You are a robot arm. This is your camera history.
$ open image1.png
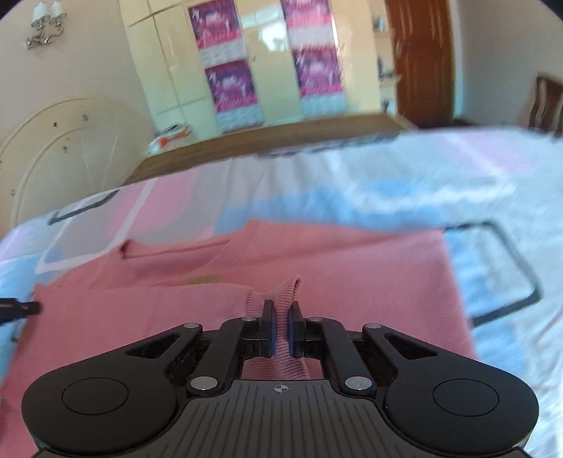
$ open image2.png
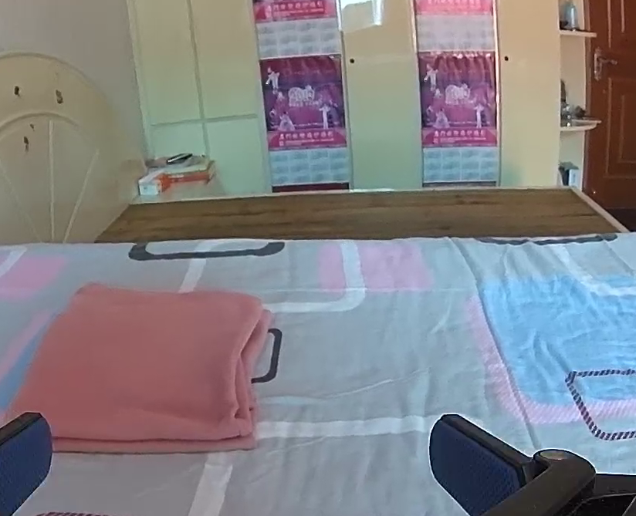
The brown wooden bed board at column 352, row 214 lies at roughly 2130 mm from the camera.
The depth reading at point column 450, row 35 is 2573 mm.
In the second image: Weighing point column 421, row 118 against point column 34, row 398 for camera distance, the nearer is point column 34, row 398.
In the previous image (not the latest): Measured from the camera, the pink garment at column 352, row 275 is 199 mm away.
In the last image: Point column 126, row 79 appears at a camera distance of 2507 mm.
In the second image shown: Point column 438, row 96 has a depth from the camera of 2690 mm.
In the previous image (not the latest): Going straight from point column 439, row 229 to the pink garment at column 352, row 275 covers 102 mm.
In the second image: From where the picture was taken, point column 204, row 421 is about 495 mm away.
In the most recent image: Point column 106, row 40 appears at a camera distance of 2243 mm.
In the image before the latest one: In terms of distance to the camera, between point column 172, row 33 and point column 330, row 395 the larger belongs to point column 172, row 33.
